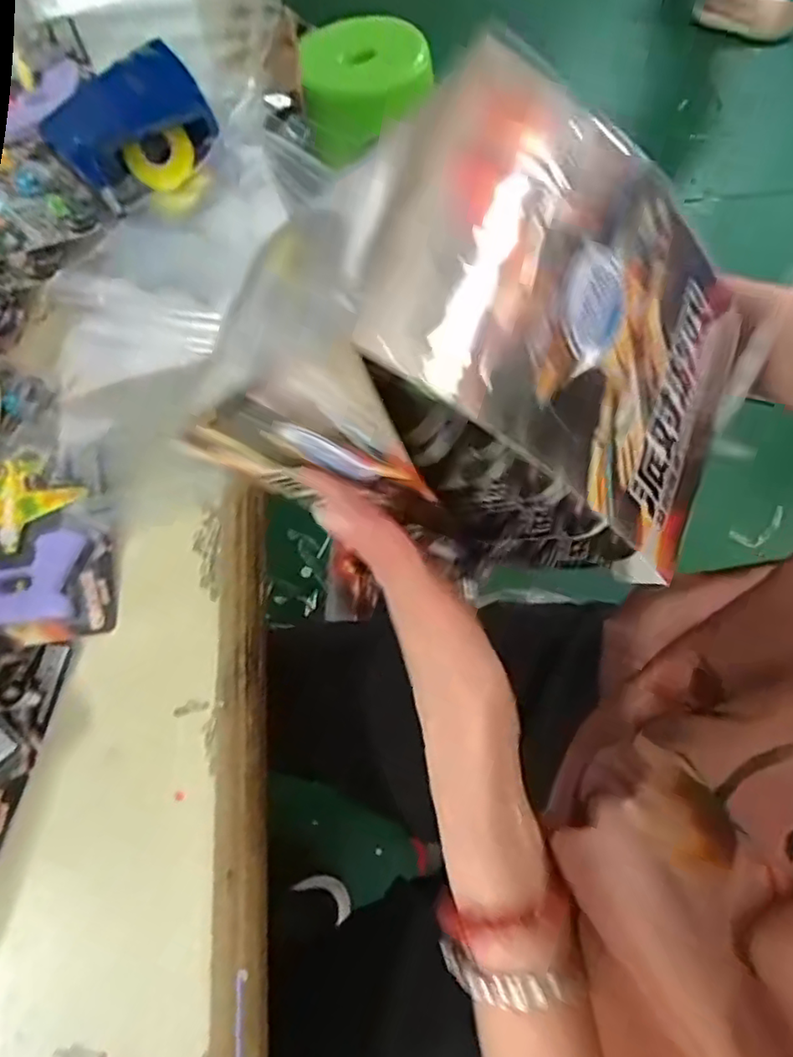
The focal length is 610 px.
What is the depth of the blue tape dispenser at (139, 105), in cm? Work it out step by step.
Endpoints: (62, 161), (197, 82)
True span ≈ 13.8 cm
Span in the image = √((197 - 62)² + (161 - 82)²) = 156 px
Distance from the camera = focal length × true span / span in the image = 610 × 13.8 / 156 = 54.0 cm
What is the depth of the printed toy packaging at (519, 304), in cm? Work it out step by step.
Endpoints: (485, 32), (667, 580)
True span ≈ 23.7 cm
Span in the image = √((667 - 485)² + (580 - 32)²) = 577 px
Distance from the camera = focal length × true span / span in the image = 610 × 23.7 / 577 = 25.1 cm
